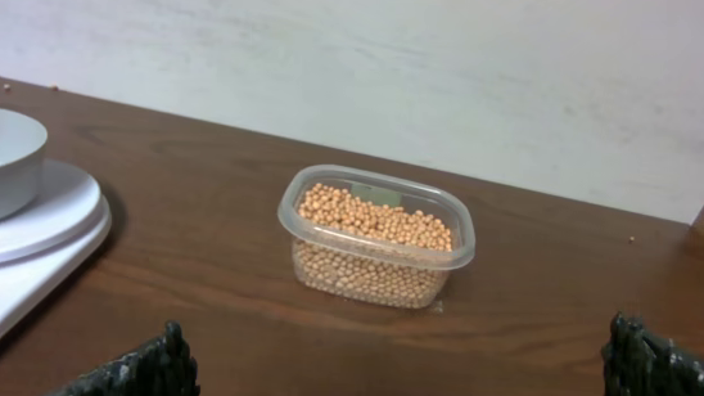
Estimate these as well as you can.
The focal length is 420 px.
<question>What tool-frame translation puts the tip on the bowl located at 14,131 (cm)?</question>
<answer>27.4 centimetres to the left, 0.4 centimetres up and 22.3 centimetres forward.</answer>
<question>Tell me how far the end effector's fingertips are from the white scale located at 49,237. (in cm)</question>
<answer>29.7 centimetres.</answer>
